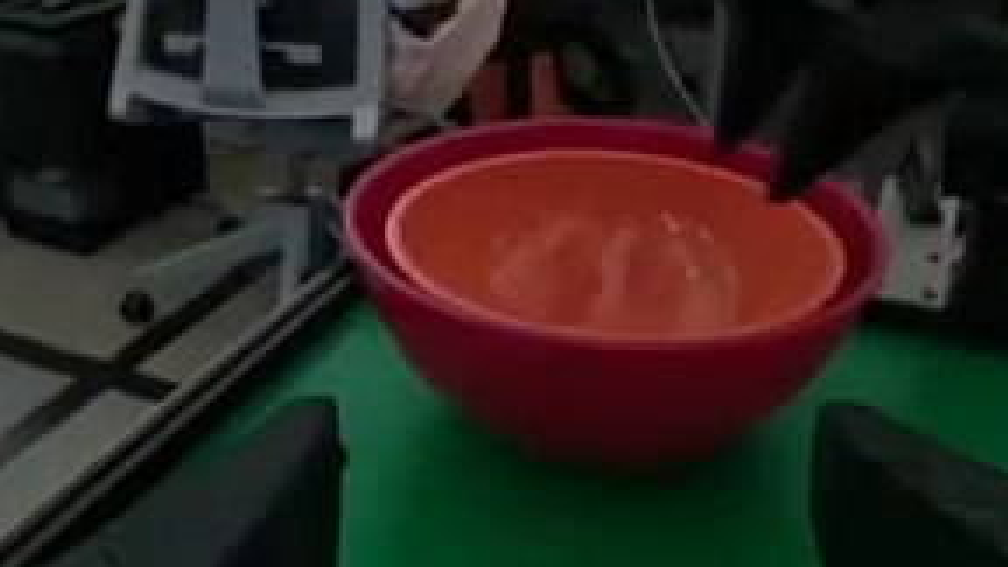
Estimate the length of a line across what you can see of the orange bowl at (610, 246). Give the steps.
Physical size ≈ 22.5 cm
Edge pixels: (389, 232), (843, 256)
Size in pixels = √((843 - 389)² + (256 - 232)²) = 455 px
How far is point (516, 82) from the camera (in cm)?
254.0
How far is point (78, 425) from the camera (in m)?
2.00
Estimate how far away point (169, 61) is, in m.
2.05
